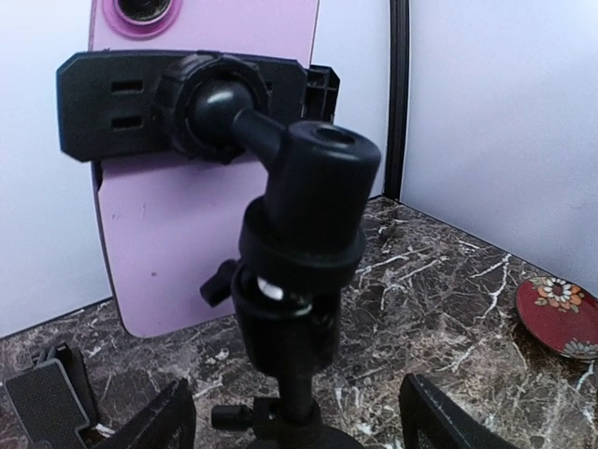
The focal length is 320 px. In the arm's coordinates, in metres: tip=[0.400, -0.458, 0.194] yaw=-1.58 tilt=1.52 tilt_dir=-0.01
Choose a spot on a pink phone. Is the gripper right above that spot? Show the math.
Pink phone: pixel (171, 210)
Spot straight below the gripper: (298, 395)
Offset right in the image ≈ -0.037 m
Offset up in the image ≈ 0.029 m
Image right, in the arm's axes = (cos(yaw), sin(yaw)) = (cos(-1.58), sin(-1.58)) = (-0.009, -1.000)
Image up, in the arm's axes = (-sin(yaw), cos(yaw)) = (1.000, -0.009)
Move = offset right · image right + offset up · image up = -0.037 · (-0.009, -1.000) + 0.029 · (1.000, -0.009) = (0.029, 0.037) m
Target = tip + move = (0.400, -0.458) + (0.029, 0.037) = (0.429, -0.421) m
Distance to move = √(0.029² + 0.037²) = 0.047 m
Lined up (within 0.02 m)? 0.047 ≥ 0.02, so no
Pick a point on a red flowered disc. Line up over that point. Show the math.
Red flowered disc: pixel (557, 311)
Spot straight below the gripper: (298, 395)
Offset right in the image ≈ 0.342 m
Offset up in the image ≈ 0.172 m
Image right, in the arm's axes = (cos(yaw), sin(yaw)) = (cos(-1.58), sin(-1.58)) = (-0.009, -1.000)
Image up, in the arm's axes = (-sin(yaw), cos(yaw)) = (1.000, -0.009)
Move = offset right · image right + offset up · image up = 0.342 · (-0.009, -1.000) + 0.172 · (1.000, -0.009) = (0.169, -0.344) m
Target = tip + move = (0.400, -0.458) + (0.169, -0.344) = (0.569, -0.802) m
Distance to move = √(0.169² + (-0.344)²) = 0.383 m
Lined up before moving (within 0.02 m)? 0.383 ≥ 0.02, so no
